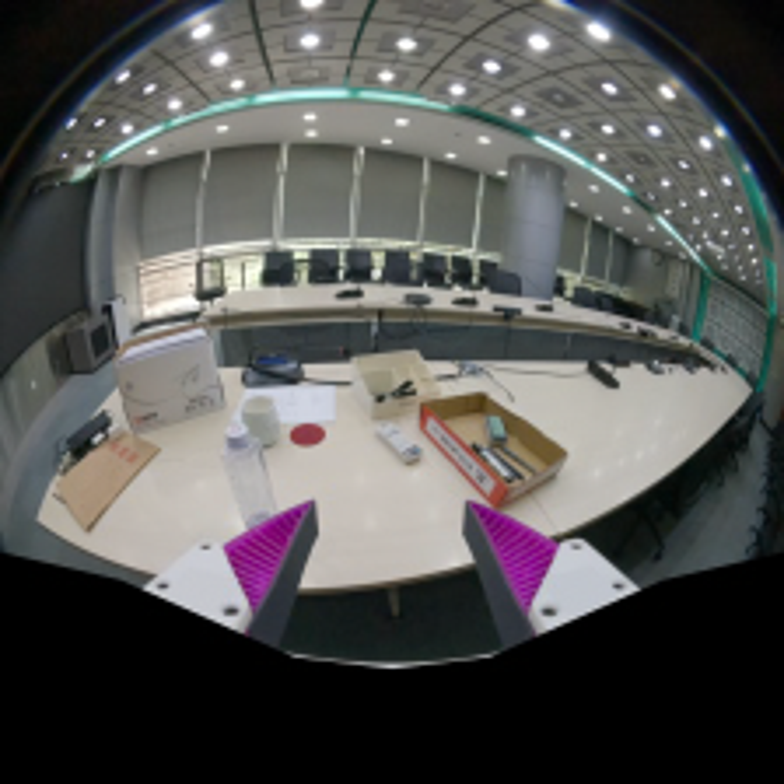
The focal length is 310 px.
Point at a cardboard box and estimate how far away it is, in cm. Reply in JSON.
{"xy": [166, 376], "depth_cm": 64.5}
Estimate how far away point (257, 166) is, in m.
3.70
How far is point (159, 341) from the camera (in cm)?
66.5
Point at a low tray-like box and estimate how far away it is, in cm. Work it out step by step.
Position in the image: (372, 376)
Edge pixels: (354, 388), (431, 381)
Apparent span = sqrt((431 - 354)^2 + (388 - 381)^2) = 77 px
True span ≈ 23.7 cm
Distance = focal length * true span / apparent span = 310 * 23.7 / 77 = 95.4 cm
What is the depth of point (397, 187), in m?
4.78
